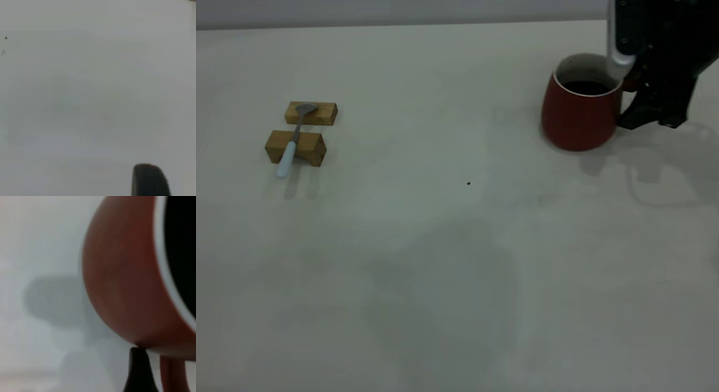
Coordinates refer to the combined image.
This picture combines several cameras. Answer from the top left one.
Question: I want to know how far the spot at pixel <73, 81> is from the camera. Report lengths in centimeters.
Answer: 54.6 centimeters

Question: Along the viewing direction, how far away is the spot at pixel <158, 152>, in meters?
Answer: 0.506 meters

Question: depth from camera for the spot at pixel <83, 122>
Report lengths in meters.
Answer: 0.520 meters

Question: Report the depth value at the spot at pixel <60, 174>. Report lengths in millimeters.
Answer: 490 millimeters

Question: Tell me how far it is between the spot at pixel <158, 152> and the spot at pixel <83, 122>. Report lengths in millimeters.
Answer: 95 millimeters

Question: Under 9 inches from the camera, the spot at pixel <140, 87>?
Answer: No

